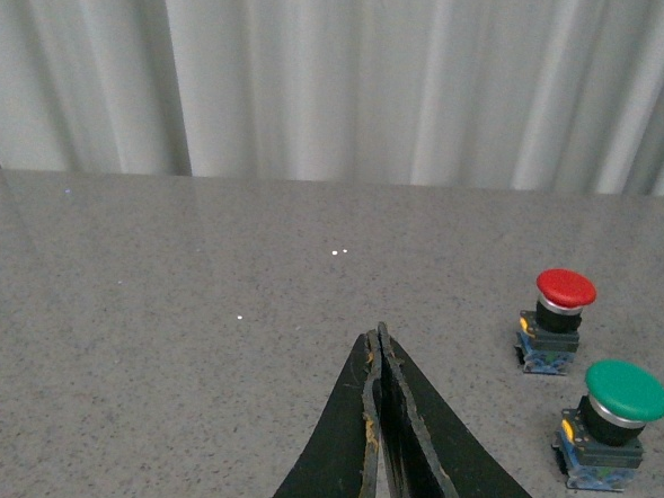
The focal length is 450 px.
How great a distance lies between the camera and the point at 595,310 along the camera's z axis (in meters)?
0.406

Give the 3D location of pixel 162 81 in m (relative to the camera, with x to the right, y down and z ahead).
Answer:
(-0.229, -0.227, 0.603)

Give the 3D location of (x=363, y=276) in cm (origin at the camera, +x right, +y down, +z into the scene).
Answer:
(3.1, 2.7, 44.6)

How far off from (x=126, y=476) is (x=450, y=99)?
526 mm

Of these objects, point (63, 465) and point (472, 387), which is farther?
point (472, 387)

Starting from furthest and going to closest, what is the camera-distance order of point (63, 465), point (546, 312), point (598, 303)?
point (598, 303) > point (546, 312) > point (63, 465)

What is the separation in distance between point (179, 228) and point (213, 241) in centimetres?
5.7

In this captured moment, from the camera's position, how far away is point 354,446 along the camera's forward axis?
0.066 meters

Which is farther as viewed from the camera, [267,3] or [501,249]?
[267,3]

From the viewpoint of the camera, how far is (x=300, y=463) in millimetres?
63

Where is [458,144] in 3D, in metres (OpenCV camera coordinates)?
(0.171, -0.141, 0.610)

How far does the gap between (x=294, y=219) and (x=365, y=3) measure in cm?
27.2

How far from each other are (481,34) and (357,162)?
0.222 m

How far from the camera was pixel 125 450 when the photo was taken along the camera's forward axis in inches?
11.06

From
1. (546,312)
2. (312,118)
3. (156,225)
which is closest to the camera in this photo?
(546,312)

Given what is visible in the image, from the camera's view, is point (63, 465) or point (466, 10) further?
point (466, 10)

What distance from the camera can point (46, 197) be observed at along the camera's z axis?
595 millimetres

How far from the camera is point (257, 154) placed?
644 mm

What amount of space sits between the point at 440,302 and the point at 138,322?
268 millimetres

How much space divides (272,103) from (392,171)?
191mm

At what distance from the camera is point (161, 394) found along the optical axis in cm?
31.8

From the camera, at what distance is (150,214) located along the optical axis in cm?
55.6

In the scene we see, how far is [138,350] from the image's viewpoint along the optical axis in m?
0.355
